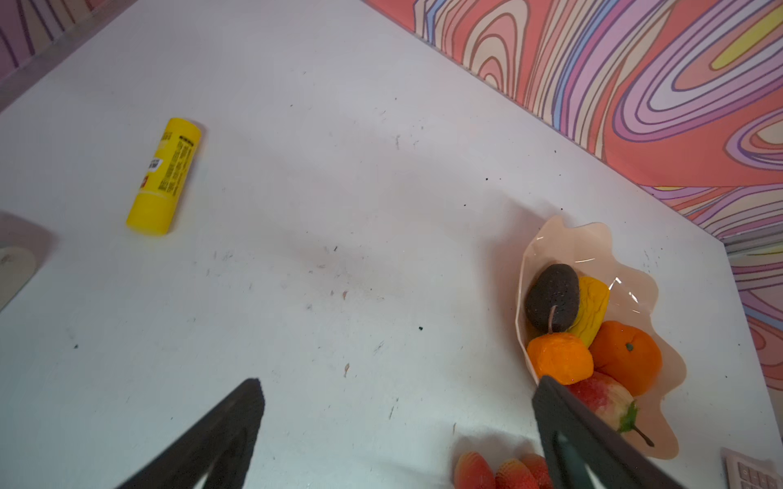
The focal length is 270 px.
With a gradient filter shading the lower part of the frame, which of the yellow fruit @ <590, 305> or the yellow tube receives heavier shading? the yellow fruit
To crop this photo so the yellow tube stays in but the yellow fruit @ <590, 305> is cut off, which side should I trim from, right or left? right
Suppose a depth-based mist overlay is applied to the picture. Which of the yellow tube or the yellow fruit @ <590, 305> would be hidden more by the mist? the yellow fruit
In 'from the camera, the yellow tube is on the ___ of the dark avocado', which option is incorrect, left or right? right
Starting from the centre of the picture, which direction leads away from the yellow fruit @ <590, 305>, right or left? left
